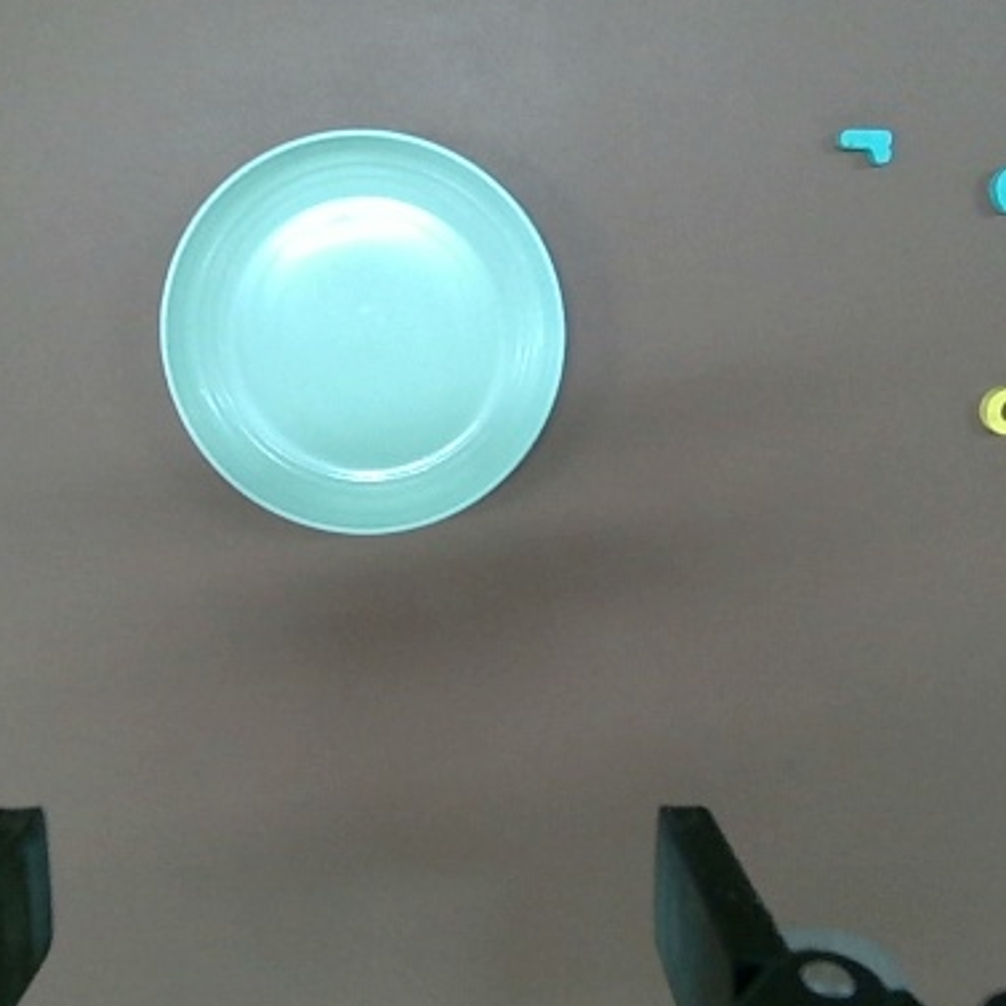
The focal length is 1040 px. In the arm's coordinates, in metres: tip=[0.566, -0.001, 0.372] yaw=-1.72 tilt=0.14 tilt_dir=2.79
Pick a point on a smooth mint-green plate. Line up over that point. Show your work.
Smooth mint-green plate: at (363, 294)
Spot straight below the gripper: (420, 399)
Error right in the image ~ -0.027 m
Error up in the image ~ 0.054 m
Image right, in the arm's axes = (cos(yaw), sin(yaw)) = (cos(-1.72), sin(-1.72)) = (-0.149, -0.989)
Image up, in the arm's axes = (-sin(yaw), cos(yaw)) = (0.989, -0.149)
Move = error right * image right + error up * image up = -0.027 * (-0.149, -0.989) + 0.054 * (0.989, -0.149) = (0.057, 0.019) m
New position = tip + move = (0.566, -0.001) + (0.057, 0.019) = (0.623, 0.018) m
Length of the move = sqrt(0.057**2 + 0.019**2) = 0.060 m
Lined up before the move (within 0.02 m)? 0.060 >= 0.02, so no
